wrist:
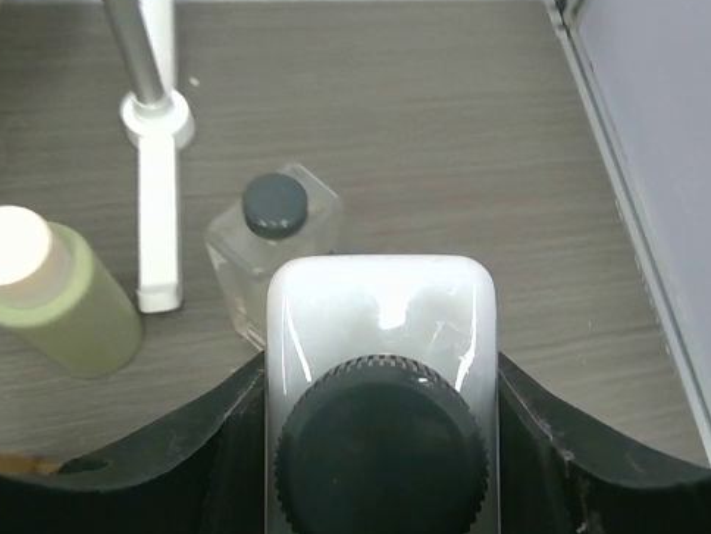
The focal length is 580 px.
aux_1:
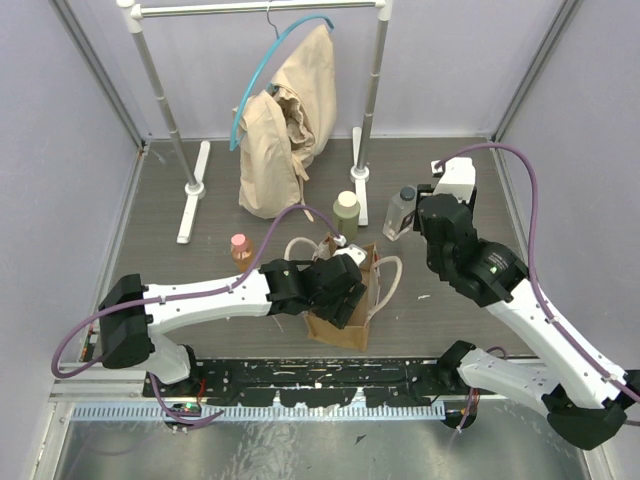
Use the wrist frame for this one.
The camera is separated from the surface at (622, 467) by 7 centimetres.
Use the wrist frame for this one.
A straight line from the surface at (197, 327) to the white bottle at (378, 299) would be 38 centimetres long.
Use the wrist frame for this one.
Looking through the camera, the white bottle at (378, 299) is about 11 centimetres away.
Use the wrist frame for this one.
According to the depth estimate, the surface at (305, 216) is 32 centimetres from the camera.
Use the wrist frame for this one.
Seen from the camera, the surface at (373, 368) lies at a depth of 10 centimetres.
